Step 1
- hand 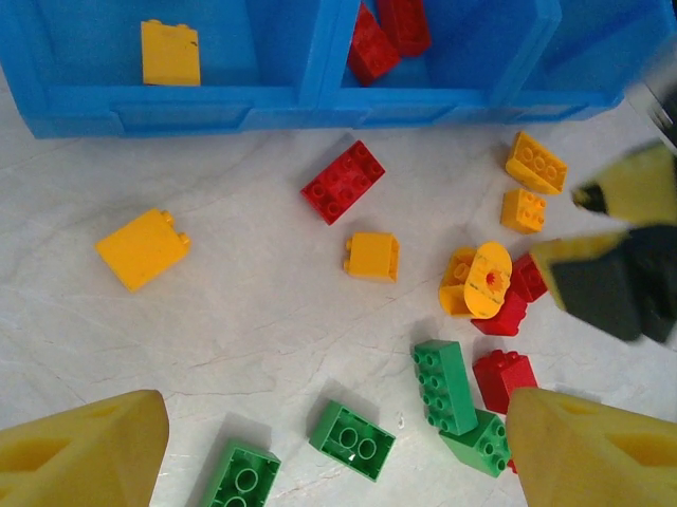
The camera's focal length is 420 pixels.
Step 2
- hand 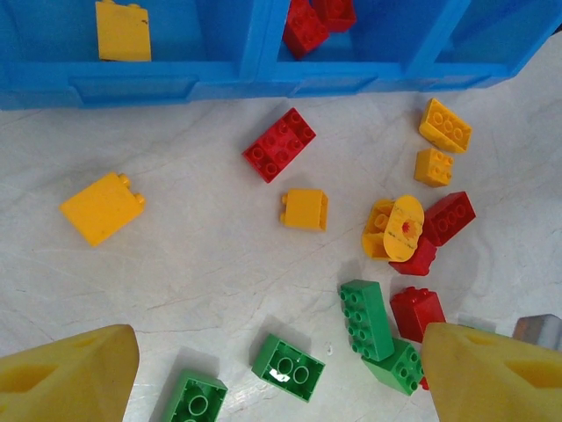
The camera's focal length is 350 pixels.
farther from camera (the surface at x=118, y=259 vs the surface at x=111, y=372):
The surface at x=118, y=259.
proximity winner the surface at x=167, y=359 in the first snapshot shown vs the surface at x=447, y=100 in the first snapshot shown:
The surface at x=167, y=359 in the first snapshot shown.
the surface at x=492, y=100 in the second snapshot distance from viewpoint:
43.5 centimetres.
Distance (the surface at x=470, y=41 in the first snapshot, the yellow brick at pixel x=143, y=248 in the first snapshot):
27.2 centimetres.
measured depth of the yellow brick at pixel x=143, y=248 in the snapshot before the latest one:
22.7 centimetres.
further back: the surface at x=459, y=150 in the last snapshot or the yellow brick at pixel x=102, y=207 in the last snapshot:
The surface at x=459, y=150 in the last snapshot.
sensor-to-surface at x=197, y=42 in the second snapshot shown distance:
27.6 centimetres.
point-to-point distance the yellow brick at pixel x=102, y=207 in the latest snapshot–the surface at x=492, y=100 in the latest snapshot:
46.4 centimetres.
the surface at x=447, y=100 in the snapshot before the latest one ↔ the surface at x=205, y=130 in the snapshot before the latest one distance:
17.0 centimetres.
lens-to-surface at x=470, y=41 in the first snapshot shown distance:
30.8 centimetres.
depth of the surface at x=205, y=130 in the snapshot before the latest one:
25.4 centimetres.
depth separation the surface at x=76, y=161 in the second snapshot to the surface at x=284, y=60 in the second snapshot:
7.4 centimetres.
